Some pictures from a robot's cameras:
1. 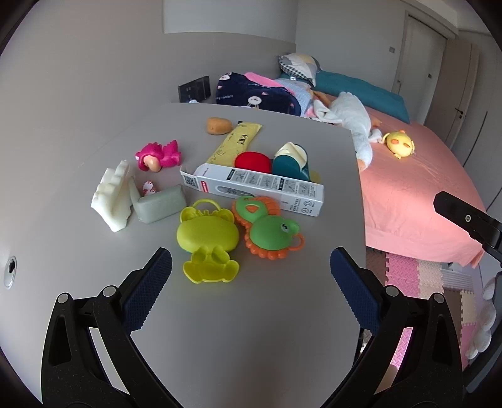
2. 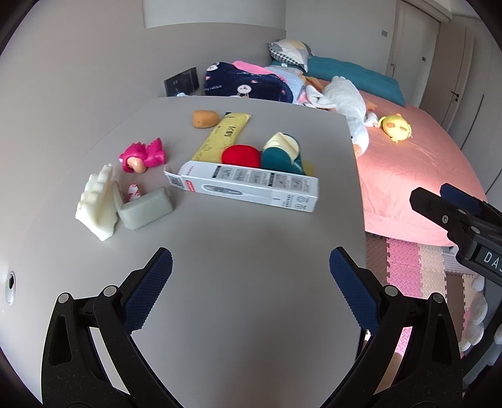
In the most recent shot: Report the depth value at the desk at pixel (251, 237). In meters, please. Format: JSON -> {"estimate_m": 0.178}
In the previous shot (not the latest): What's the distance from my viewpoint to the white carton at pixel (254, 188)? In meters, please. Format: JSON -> {"estimate_m": 0.201}
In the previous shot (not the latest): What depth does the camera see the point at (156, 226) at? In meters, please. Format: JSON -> {"estimate_m": 0.193}
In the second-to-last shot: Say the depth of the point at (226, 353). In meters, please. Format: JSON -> {"estimate_m": 0.114}
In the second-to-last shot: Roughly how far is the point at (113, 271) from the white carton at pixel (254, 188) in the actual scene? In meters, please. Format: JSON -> {"estimate_m": 0.175}
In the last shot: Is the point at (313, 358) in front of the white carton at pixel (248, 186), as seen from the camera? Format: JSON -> {"estimate": true}
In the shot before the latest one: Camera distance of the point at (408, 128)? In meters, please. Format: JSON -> {"estimate_m": 1.264}
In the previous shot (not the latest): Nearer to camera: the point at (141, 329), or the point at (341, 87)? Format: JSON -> {"estimate": "point at (141, 329)"}
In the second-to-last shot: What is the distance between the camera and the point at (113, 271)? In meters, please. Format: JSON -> {"estimate_m": 0.150}
